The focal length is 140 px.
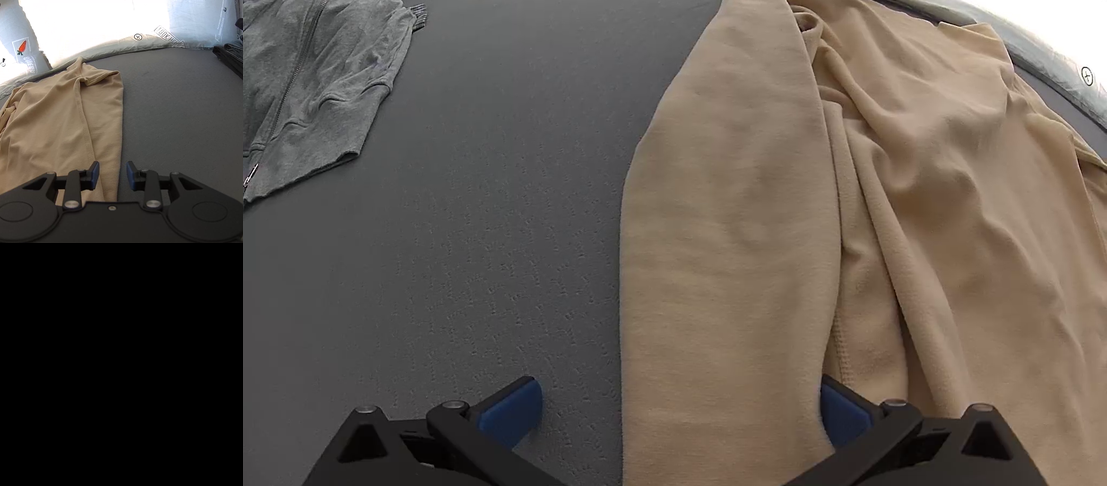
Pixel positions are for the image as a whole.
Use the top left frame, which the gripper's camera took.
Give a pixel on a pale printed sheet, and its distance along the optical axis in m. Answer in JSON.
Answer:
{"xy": [148, 40], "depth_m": 0.458}

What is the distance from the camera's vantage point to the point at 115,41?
1.532 ft

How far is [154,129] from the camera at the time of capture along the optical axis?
0.695ft

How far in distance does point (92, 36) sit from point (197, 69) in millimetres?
367

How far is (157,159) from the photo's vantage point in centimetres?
17.6

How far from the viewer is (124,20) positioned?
0.401 m

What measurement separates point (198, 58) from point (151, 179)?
44.4 centimetres

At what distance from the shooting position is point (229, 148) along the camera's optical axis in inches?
6.29

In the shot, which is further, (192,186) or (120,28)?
(120,28)

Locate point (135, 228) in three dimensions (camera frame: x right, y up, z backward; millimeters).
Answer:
(6, -39, -41)

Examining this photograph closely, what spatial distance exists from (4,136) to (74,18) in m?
0.421

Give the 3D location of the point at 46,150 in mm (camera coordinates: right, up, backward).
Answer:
(-128, -48, -211)

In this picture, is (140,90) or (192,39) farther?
(192,39)

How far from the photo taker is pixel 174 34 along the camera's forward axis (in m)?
0.440

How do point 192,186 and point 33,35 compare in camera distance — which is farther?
point 33,35

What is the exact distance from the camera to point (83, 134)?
210 mm

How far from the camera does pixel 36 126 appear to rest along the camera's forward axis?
263mm

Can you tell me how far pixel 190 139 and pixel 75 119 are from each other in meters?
0.193
